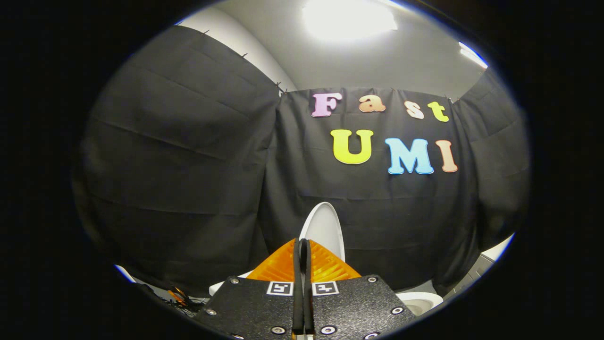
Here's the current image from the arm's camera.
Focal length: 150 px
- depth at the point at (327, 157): 1025mm
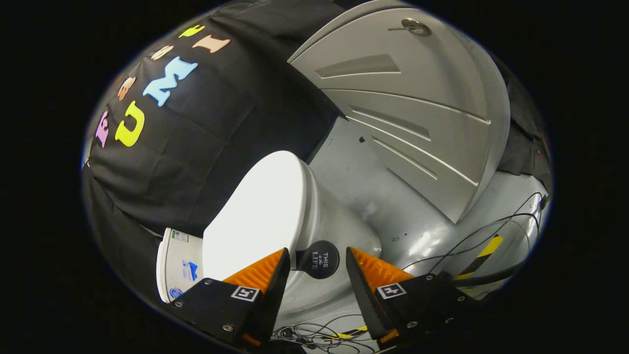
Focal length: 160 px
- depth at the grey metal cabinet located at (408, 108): 173mm
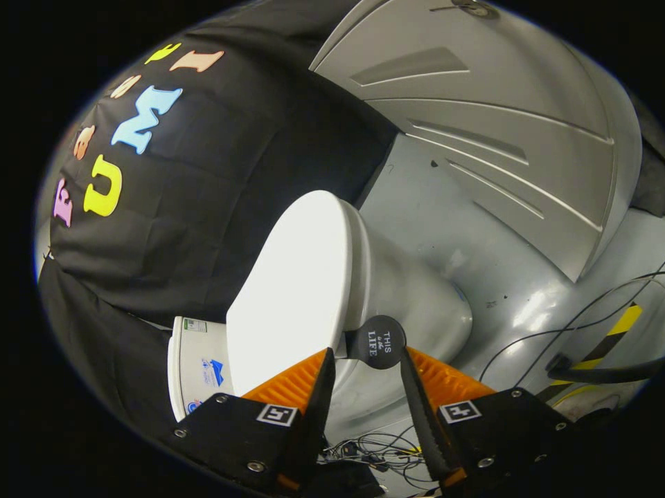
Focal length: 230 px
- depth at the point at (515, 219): 331mm
